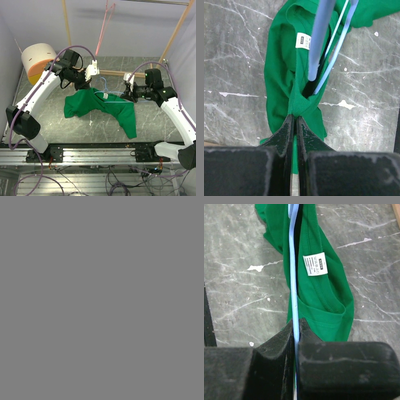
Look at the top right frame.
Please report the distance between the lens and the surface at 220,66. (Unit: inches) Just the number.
15.1
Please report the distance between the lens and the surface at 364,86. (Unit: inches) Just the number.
14.7
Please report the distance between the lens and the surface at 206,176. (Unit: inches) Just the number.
1.2
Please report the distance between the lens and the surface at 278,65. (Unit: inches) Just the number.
12.7
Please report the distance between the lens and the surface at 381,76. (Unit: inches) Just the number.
14.7
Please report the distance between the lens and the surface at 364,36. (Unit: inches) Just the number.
14.6
